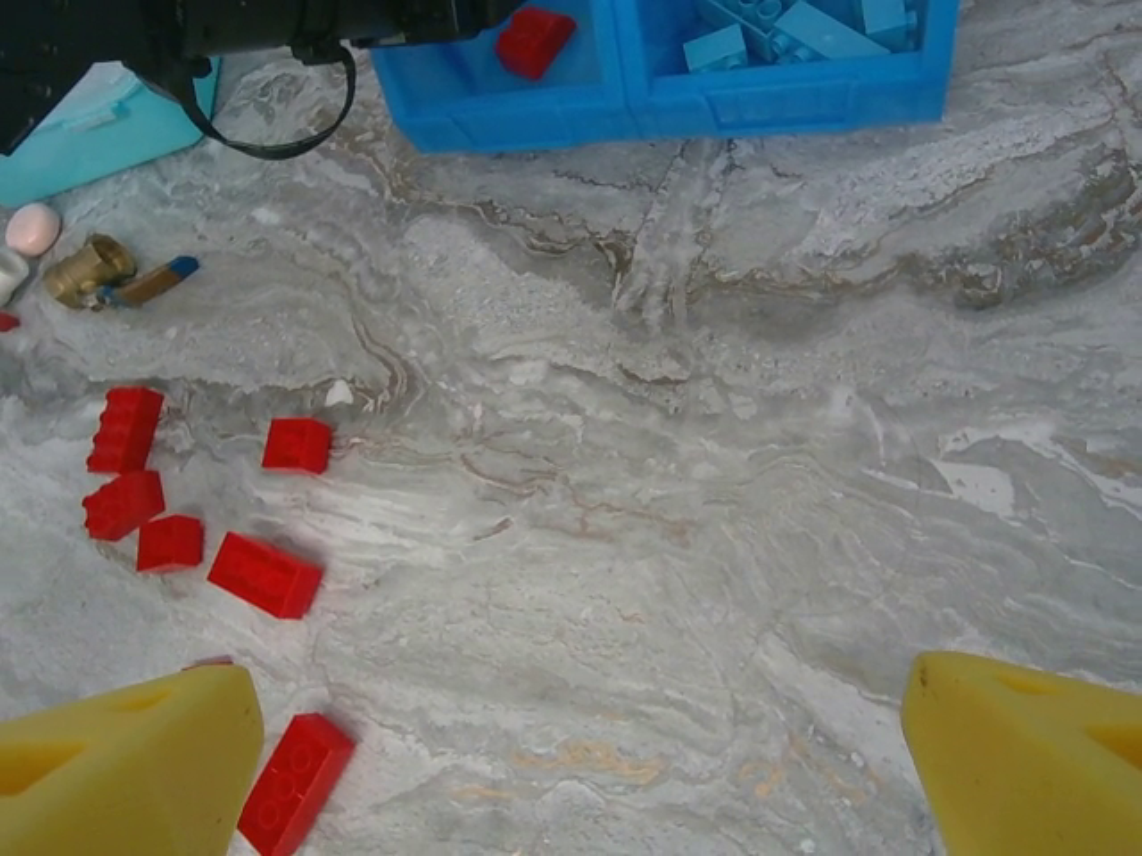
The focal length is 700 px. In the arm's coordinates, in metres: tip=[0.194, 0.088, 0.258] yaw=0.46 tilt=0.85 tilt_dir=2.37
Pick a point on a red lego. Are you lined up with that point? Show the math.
Red lego: at (291, 792)
Where the gripper would land if lowered straight down: (778, 680)
Error right in the image ~ -0.245 m
Error up in the image ~ -0.051 m
Image right, in the arm's axes = (cos(yaw), sin(yaw)) = (cos(0.46), sin(0.46)) = (0.896, 0.444)
Image up, in the arm's axes = (-sin(yaw), cos(yaw)) = (-0.444, 0.896)
Move = error right * image right + error up * image up = -0.245 * (0.896, 0.444) + (-0.051) * (-0.444, 0.896) = (-0.197, -0.154) m
New position = tip + move = (0.194, 0.088) + (-0.197, -0.154) = (-0.003, -0.066) m
Length of the move = sqrt((-0.197)**2 + (-0.154)**2) = 0.250 m
Lined up (within 0.02 m)? 0.250 >= 0.02, so no
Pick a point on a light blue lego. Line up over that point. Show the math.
Light blue lego: at (719, 52)
Where the gripper would land if lowered straight down: (778, 680)
Error right in the image ~ 0.011 m (measured in the arm's xy plane; from this camera angle, the point appears left of the landing spot)
Error up in the image ~ 0.324 m
Image right, in the arm's axes = (cos(yaw), sin(yaw)) = (cos(0.46), sin(0.46)) = (0.896, 0.444)
Image up, in the arm's axes = (-sin(yaw), cos(yaw)) = (-0.444, 0.896)
Move = error right * image right + error up * image up = 0.011 * (0.896, 0.444) + 0.324 * (-0.444, 0.896) = (-0.134, 0.295) m
New position = tip + move = (0.194, 0.088) + (-0.134, 0.295) = (0.060, 0.383) m
Length of the move = sqrt((-0.134)**2 + 0.295**2) = 0.324 m
Lined up before moving (within 0.02 m)? 0.324 >= 0.02, so no
